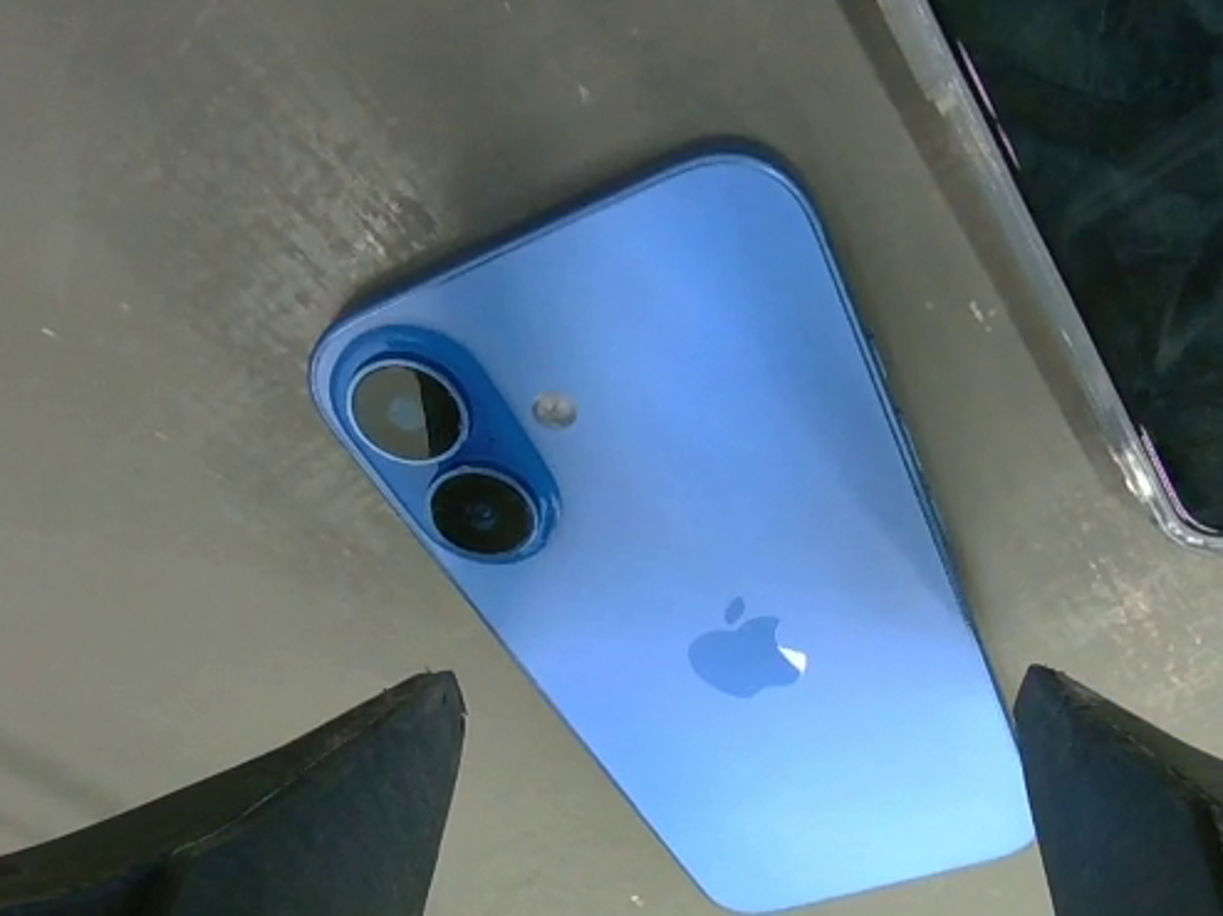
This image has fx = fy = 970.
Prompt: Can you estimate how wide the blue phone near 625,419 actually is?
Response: 68 mm

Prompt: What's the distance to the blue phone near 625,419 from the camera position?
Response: 128 mm

